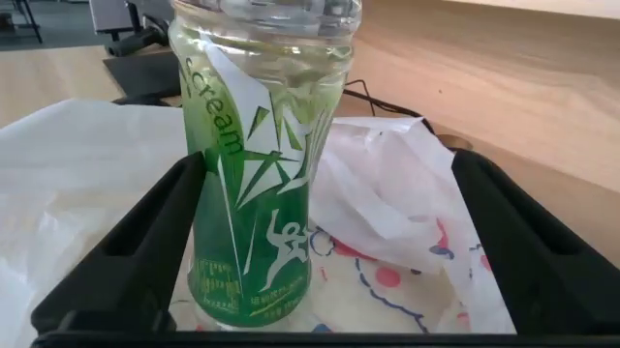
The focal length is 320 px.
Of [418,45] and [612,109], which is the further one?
[418,45]

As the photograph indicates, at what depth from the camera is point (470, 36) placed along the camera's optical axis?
1.245 feet

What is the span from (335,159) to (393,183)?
52mm

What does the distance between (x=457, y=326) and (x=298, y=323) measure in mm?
91

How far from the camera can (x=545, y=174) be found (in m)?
0.352

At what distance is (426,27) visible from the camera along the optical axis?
1.353 ft

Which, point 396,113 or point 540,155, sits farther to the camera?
point 396,113

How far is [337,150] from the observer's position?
0.882 ft

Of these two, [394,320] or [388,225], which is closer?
[394,320]

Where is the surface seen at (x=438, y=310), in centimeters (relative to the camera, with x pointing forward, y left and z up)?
(19.2, -7.9, -8.4)

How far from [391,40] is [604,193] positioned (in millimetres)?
311

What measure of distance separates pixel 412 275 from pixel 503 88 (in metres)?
0.282

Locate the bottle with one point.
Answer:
(257,164)

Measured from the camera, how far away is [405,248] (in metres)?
0.227

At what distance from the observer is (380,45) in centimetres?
46.8

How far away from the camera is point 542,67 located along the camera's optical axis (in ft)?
1.117

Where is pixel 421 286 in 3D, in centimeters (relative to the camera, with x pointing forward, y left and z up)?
(21.0, -7.6, -7.6)

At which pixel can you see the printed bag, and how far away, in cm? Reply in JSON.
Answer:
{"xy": [408, 213], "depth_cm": 23.8}

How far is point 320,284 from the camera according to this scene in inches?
8.21
